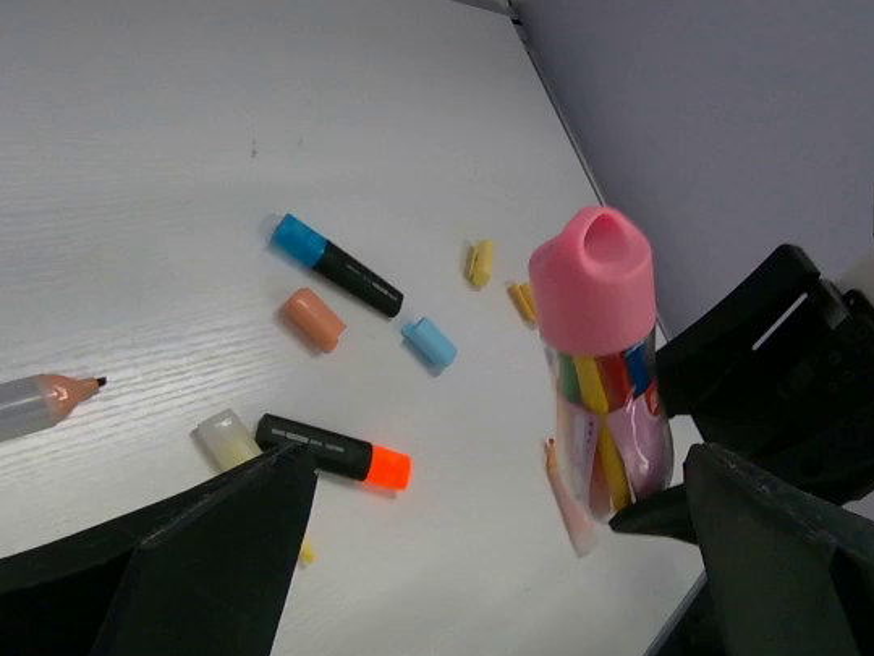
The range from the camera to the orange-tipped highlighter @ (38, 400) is 0.30 m.
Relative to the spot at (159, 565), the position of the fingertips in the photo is higher.
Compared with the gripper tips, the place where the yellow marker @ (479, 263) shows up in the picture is higher.
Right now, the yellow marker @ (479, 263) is 0.44 m from the gripper tips.
